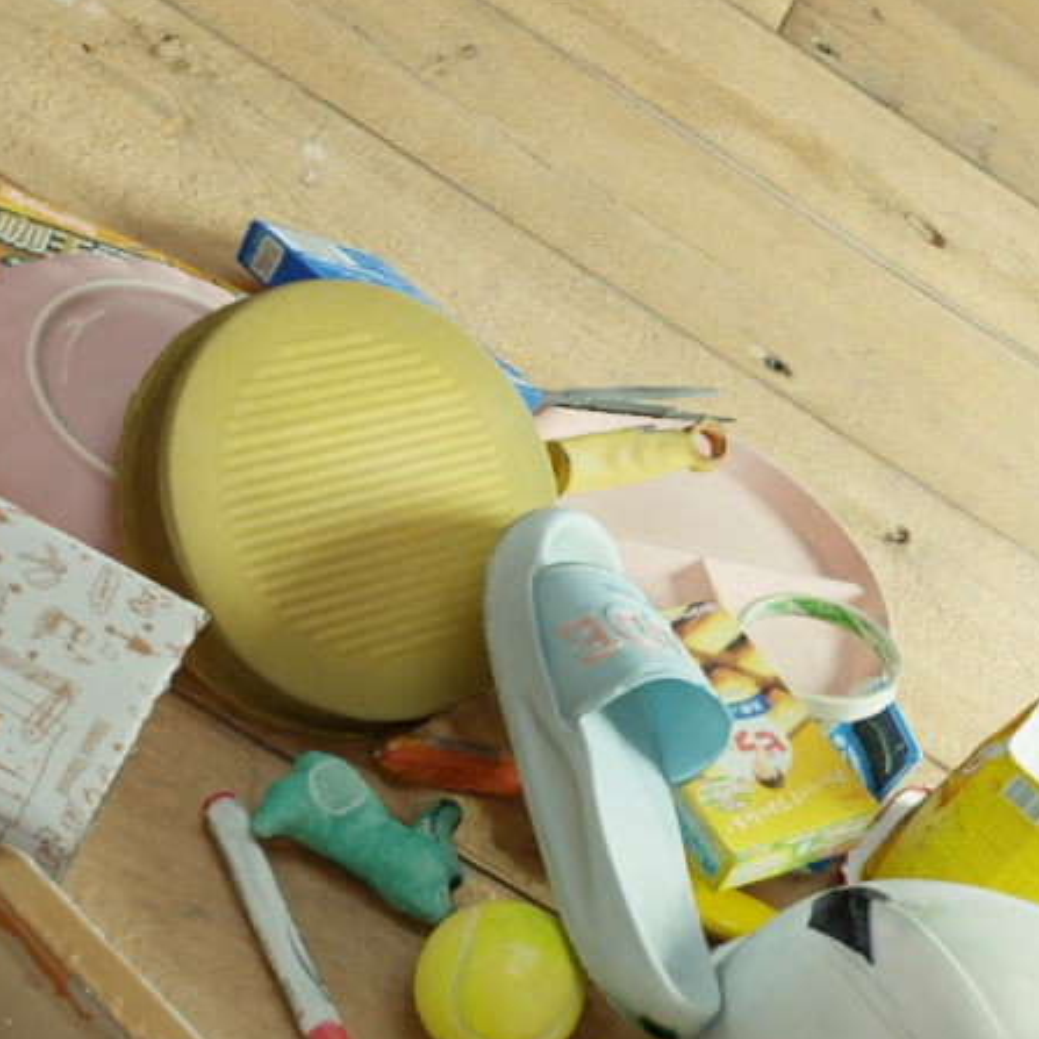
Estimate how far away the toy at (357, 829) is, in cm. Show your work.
Endpoints: (274, 781), (461, 881)
Real size ~ 8.6 cm
Apparent size = sqrt((461 - 274)**2 + (881 - 781)**2) = 212 px
Focal length ~ 2130 px
Depth = focal length * real size / apparent size = 2130 * 8.6 / 212 = 86.4 cm
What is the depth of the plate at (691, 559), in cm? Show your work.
Endpoints: (536, 422), (894, 695)
Real size ~ 23.3 cm
Apparent size = sqrt((894 - 536)**2 + (695 - 422)**2) = 450 px
Depth = focal length * real size / apparent size = 2130 * 23.3 / 450 = 110.3 cm
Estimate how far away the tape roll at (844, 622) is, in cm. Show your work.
Endpoints: (774, 593), (873, 716)
Real size ~ 7.8 cm
Apparent size = sqrt((873 - 774)**2 + (716 - 593)**2) = 158 px
Depth = focal length * real size / apparent size = 2130 * 7.8 / 158 = 105.2 cm
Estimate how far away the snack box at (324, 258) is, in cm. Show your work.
Endpoints: (238, 249), (540, 390)
Real size ~ 16.6 cm
Apparent size = sqrt((540 - 238)**2 + (390 - 249)**2) = 333 px
Depth = focal length * real size / apparent size = 2130 * 16.6 / 333 = 106.2 cm
